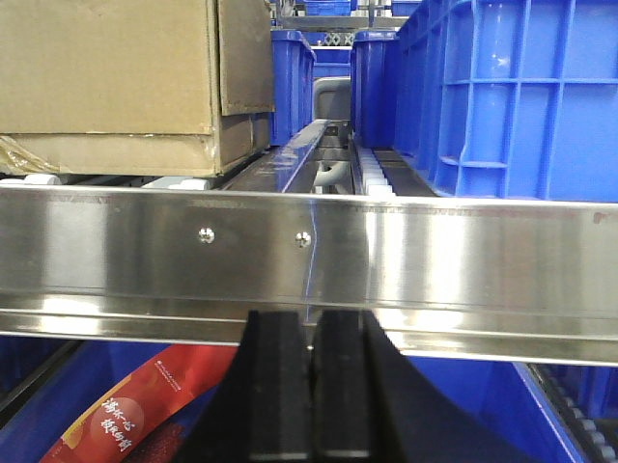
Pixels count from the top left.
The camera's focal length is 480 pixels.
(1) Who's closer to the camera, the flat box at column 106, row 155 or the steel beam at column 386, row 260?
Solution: the steel beam
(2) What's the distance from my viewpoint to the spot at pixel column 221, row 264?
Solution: 29.2 centimetres
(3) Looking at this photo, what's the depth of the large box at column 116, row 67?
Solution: 40.2 centimetres
